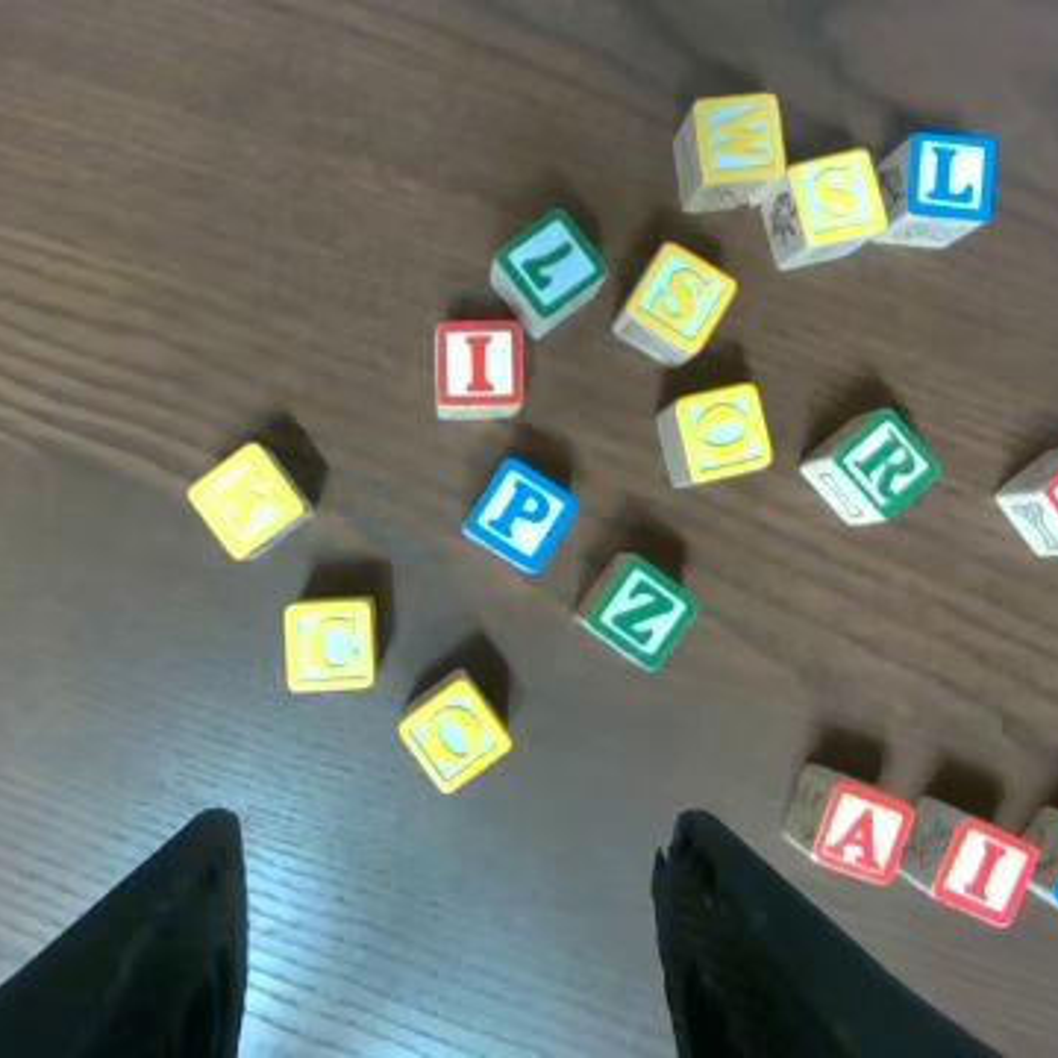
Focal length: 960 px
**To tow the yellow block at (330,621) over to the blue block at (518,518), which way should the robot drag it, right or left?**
Right

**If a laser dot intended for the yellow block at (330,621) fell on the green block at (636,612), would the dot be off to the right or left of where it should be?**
Right

